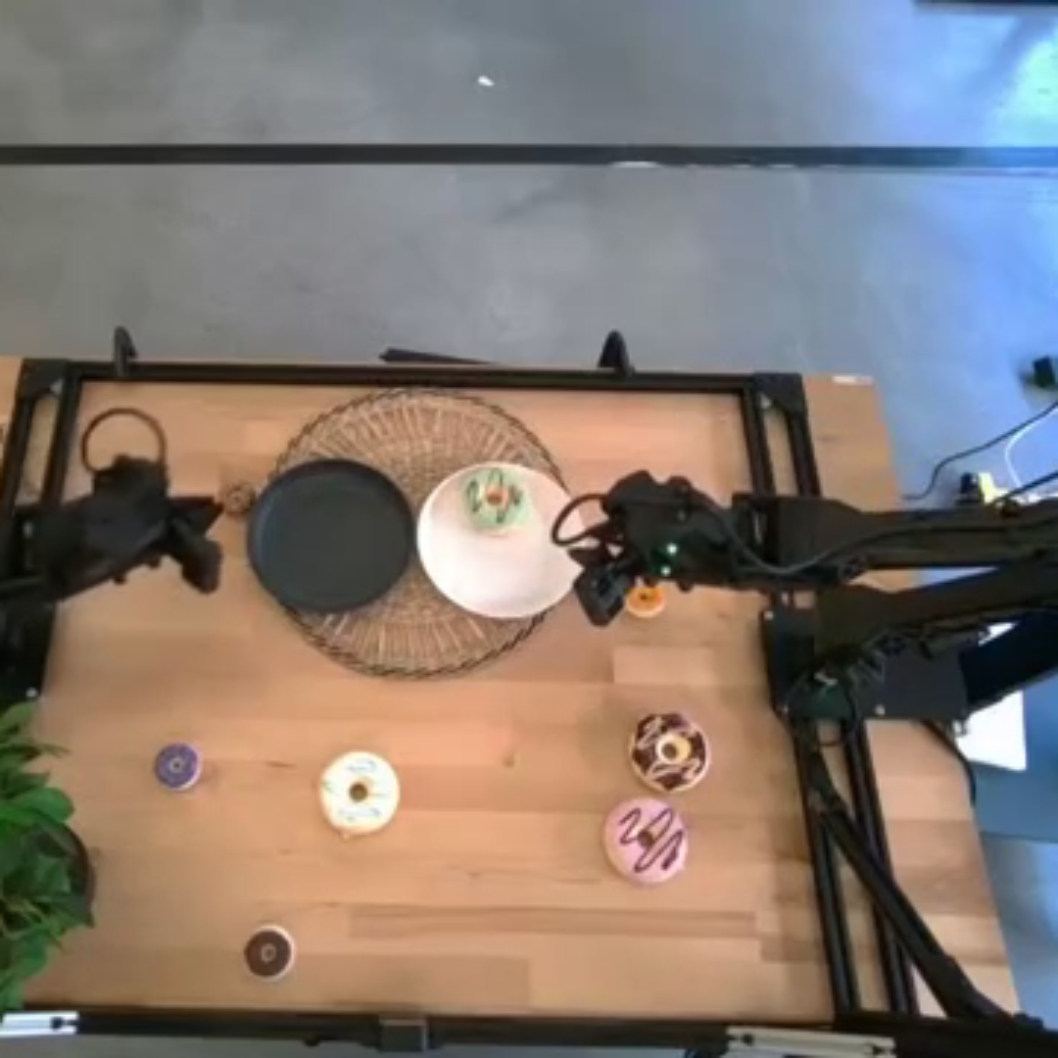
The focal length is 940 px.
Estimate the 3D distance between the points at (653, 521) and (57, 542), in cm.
51.6
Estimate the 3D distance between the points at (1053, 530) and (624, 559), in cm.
35.0
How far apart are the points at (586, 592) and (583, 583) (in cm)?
0.9
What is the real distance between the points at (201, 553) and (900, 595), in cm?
66.3
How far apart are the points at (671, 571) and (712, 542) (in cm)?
8.4
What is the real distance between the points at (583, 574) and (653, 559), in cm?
6.8
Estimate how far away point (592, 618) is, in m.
0.905
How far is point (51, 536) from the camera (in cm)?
80.8
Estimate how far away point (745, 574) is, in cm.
79.4
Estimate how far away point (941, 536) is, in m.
0.734
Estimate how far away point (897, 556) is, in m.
0.751
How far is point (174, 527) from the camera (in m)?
0.919
